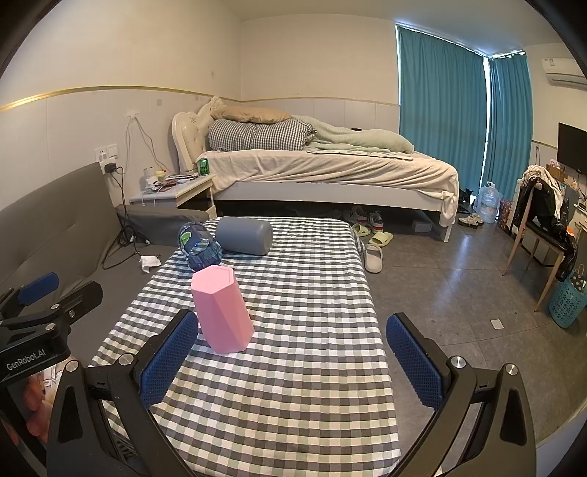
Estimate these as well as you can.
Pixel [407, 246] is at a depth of 1471 millimeters.
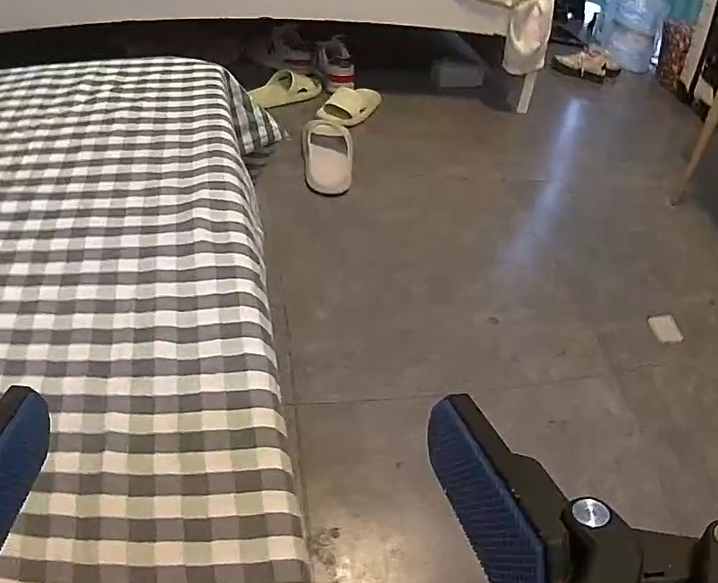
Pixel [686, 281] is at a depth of 1207 millimeters.
